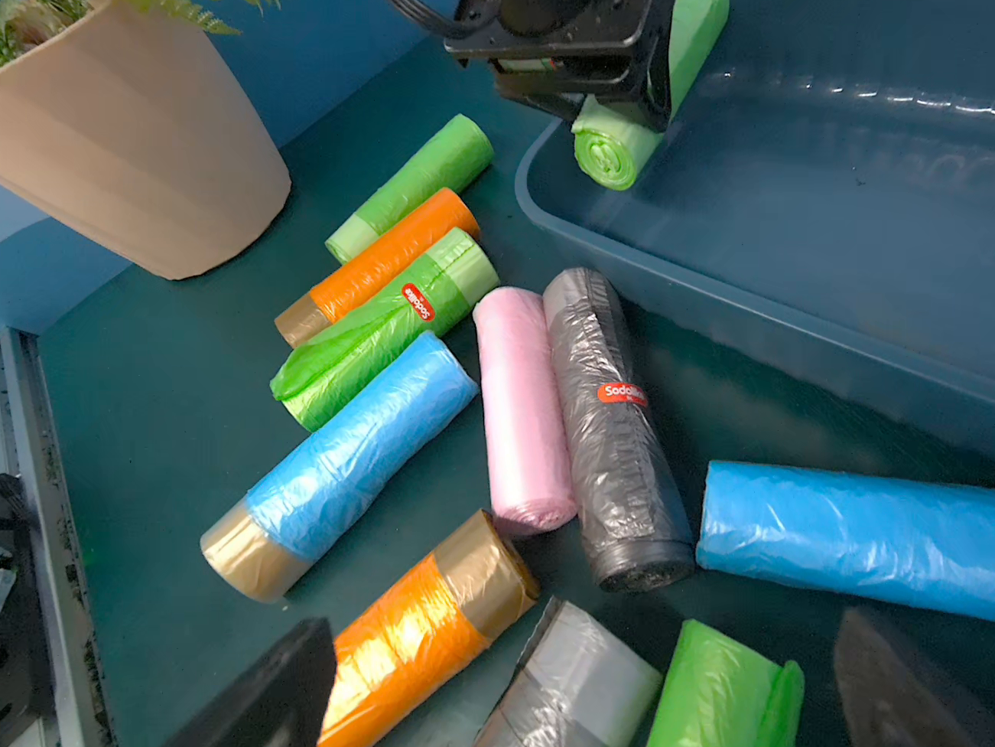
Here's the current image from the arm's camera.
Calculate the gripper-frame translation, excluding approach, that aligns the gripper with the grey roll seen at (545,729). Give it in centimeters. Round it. 1 centimeter left, 10 centimeters down.
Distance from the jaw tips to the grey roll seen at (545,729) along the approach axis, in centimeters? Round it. Approximately 5 centimeters.
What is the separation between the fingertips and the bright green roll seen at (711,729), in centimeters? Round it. Approximately 11 centimeters.
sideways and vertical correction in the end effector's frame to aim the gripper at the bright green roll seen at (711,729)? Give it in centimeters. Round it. It's 4 centimeters right and 9 centimeters down.
